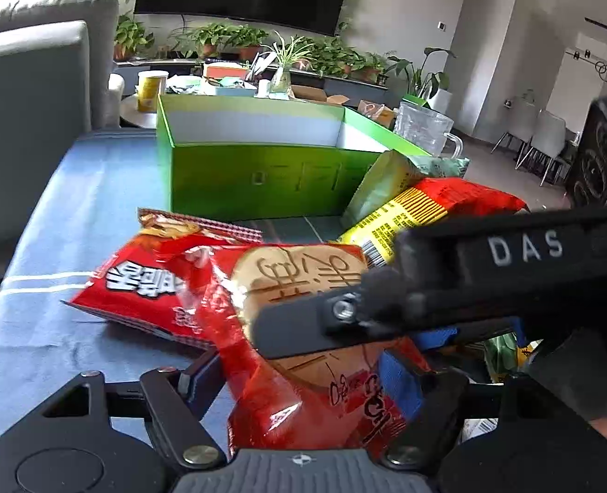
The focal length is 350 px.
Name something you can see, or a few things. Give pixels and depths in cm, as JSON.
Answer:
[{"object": "blue table", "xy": [37, 286], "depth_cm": 18.1}]

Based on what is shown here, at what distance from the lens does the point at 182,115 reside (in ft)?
1.298

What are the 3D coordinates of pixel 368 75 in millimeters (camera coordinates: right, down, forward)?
(556, -1476, 2699)

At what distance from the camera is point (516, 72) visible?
3555 millimetres

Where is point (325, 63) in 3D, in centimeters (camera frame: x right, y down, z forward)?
(17.1, -144.7, 247.7)

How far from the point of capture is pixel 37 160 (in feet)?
1.536

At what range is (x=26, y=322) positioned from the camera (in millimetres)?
157

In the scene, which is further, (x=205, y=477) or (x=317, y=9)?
(x=317, y=9)

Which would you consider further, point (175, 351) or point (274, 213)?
point (274, 213)

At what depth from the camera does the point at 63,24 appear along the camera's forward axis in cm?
33.2

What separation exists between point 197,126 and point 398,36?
3154 millimetres

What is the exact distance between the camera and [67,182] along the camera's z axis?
0.970ft

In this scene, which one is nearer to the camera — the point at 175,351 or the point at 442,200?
the point at 175,351

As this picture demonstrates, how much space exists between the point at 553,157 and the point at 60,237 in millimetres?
4555

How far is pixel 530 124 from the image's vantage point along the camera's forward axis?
3470 mm

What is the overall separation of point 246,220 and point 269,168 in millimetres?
51

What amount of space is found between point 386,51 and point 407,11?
0.477m

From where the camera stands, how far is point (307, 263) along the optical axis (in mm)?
153
